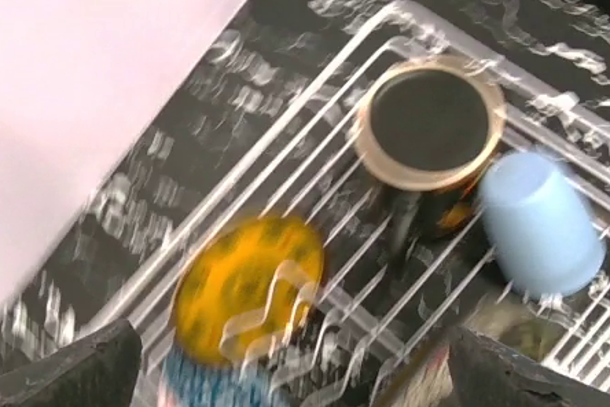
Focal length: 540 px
| the plate near [247, 290] distance along gripper axis | 8 inches |
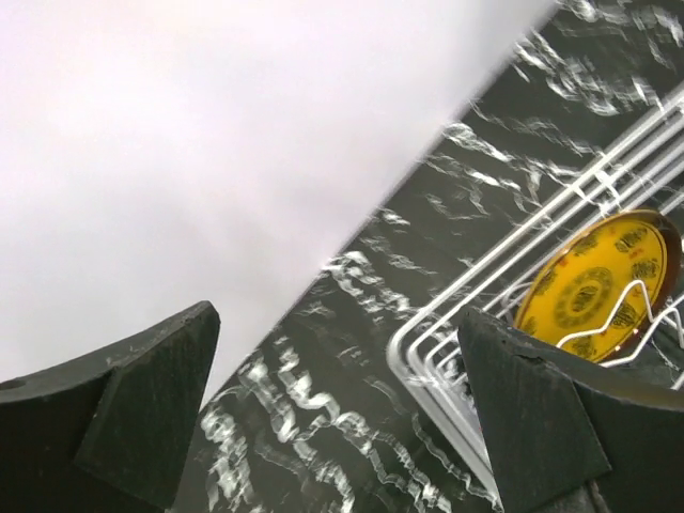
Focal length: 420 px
| the plate near [599, 283] distance along gripper axis | 4 inches |
